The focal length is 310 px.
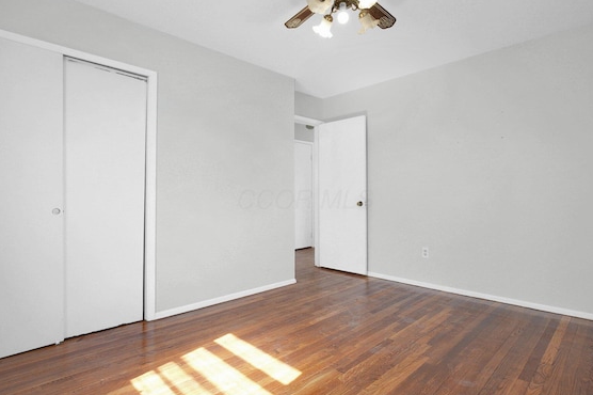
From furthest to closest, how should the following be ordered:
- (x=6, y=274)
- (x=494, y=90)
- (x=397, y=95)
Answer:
(x=397, y=95), (x=494, y=90), (x=6, y=274)

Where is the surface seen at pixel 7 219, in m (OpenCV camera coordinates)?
(-2.00, 0.15, 2.23)

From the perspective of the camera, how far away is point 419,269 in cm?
383

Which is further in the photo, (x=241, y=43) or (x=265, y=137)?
(x=265, y=137)

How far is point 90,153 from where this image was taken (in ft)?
8.48

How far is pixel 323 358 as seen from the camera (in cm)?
213

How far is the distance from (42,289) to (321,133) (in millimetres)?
3744

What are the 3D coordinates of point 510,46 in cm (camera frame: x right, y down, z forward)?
(220, -155, 315)

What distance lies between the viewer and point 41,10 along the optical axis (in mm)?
2366

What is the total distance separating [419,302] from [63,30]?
3.97 meters

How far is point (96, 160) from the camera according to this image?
103 inches

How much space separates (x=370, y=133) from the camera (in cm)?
434

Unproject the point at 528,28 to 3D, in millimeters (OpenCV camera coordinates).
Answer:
(2123, -1545, 2801)

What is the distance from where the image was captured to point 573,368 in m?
1.95

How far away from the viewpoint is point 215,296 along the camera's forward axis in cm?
329

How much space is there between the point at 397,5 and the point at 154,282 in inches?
123

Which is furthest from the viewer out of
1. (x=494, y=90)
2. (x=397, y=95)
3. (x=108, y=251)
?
(x=397, y=95)

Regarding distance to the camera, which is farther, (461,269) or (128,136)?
(461,269)

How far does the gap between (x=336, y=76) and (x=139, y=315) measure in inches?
135

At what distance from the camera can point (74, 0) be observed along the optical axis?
8.21 ft

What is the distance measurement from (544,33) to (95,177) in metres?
4.24

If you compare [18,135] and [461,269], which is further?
[461,269]

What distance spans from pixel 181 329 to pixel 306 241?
4.29 metres
